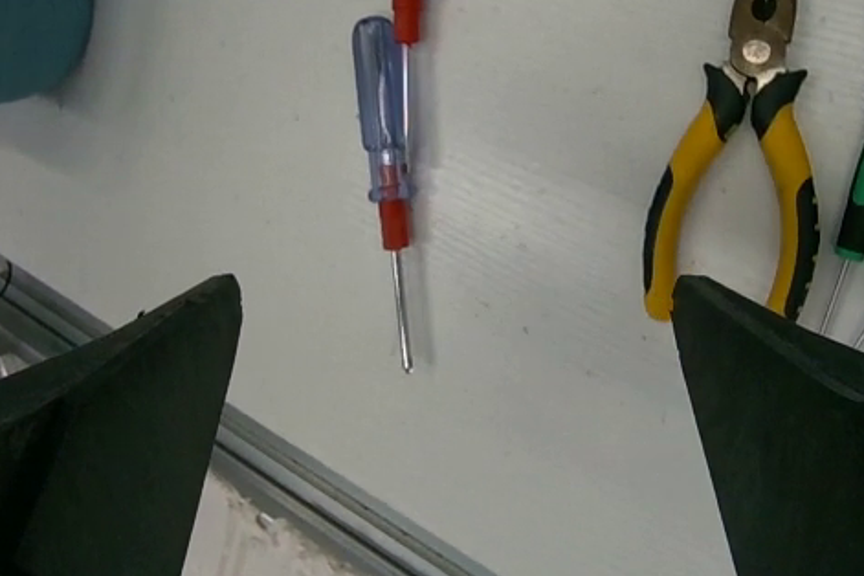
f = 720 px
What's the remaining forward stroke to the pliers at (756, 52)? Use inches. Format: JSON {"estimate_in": 4.6}
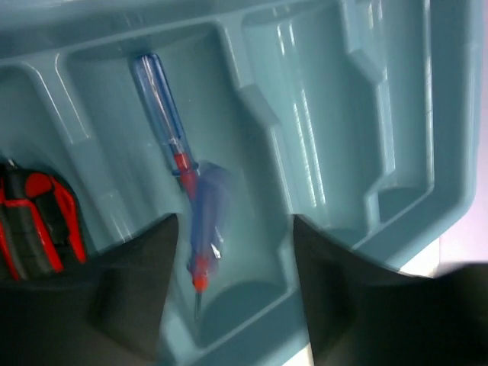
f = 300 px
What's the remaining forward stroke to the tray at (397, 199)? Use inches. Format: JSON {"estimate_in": 5.8}
